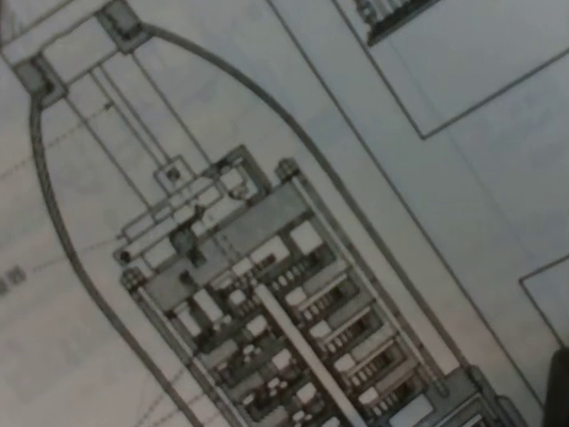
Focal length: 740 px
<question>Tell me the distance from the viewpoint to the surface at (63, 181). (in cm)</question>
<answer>11 centimetres</answer>
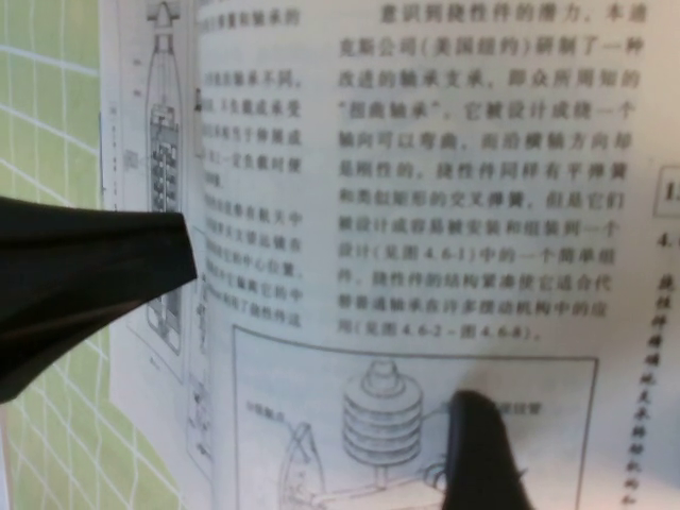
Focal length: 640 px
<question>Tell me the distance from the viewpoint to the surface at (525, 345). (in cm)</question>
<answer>12 centimetres</answer>
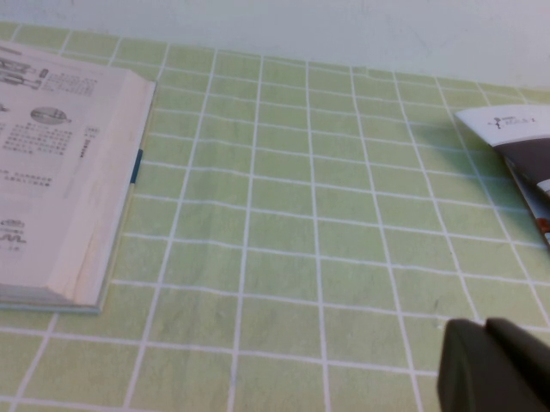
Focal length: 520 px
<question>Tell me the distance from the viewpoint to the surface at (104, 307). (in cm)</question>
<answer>30 centimetres</answer>
